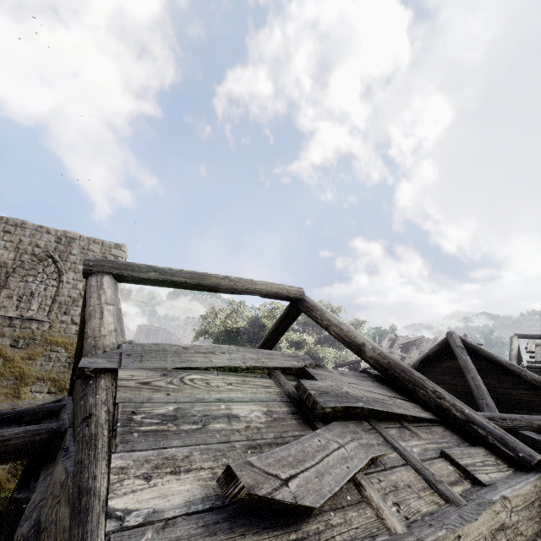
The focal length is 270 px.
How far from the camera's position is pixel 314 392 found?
2895 mm

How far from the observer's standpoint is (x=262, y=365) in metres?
3.38

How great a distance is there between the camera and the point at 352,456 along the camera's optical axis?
90.6 inches

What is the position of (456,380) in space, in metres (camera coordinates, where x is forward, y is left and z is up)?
(11.97, -8.21, -4.88)

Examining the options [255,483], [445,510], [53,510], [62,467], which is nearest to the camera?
[255,483]

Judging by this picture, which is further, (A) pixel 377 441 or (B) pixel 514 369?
(B) pixel 514 369

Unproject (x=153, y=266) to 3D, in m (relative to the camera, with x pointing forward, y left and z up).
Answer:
(5.64, 2.44, 0.08)

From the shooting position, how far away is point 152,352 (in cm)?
288

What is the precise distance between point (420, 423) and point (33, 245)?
54.3 feet

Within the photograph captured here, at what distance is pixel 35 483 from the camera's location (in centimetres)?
450

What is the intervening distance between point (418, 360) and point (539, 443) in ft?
31.6

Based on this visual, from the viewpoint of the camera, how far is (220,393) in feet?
8.80

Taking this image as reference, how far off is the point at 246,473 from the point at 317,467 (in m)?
0.65

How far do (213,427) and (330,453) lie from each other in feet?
3.22

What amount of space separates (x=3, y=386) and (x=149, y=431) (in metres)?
13.8

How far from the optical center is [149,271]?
18.1 feet

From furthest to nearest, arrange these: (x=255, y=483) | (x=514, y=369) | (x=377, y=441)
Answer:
(x=514, y=369), (x=377, y=441), (x=255, y=483)

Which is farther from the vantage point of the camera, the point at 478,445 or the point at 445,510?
the point at 478,445

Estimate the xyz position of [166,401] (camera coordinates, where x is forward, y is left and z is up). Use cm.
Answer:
(232, 89, -112)

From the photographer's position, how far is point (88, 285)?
15.3ft

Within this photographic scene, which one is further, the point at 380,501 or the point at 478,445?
the point at 478,445

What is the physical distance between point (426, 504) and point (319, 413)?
1060 millimetres

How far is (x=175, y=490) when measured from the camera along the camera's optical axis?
1.63m
